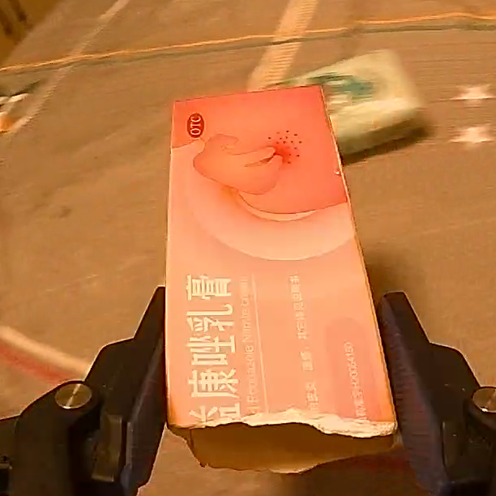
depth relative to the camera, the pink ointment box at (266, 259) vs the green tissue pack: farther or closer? closer
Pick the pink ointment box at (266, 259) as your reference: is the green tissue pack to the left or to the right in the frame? right
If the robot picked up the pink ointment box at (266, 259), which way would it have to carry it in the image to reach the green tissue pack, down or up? up
